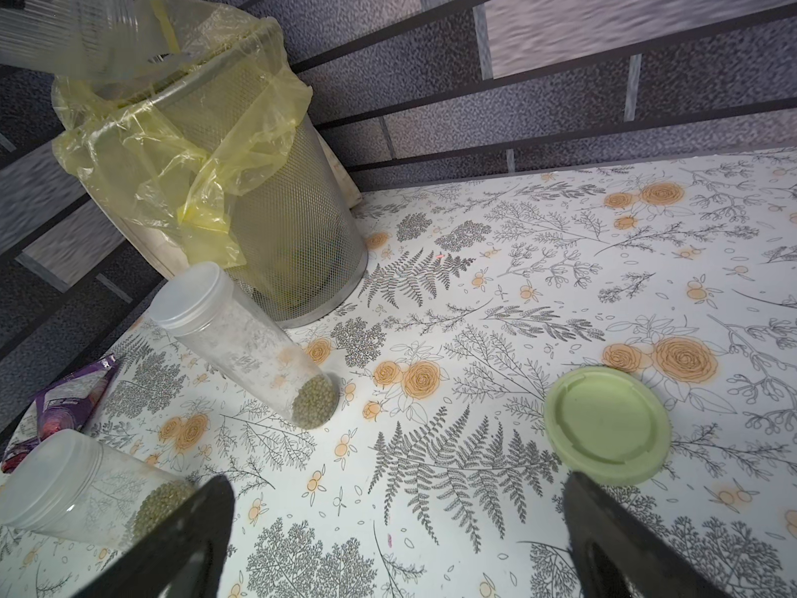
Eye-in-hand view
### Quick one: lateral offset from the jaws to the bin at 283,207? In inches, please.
4.6 inches to the left

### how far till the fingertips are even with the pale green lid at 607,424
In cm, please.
12.3 centimeters

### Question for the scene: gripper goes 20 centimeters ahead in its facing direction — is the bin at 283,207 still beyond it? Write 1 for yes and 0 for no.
1

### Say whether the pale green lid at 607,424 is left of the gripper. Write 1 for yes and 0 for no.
0

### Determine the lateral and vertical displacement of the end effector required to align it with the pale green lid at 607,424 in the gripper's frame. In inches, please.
6.2 inches to the right, 3.9 inches down

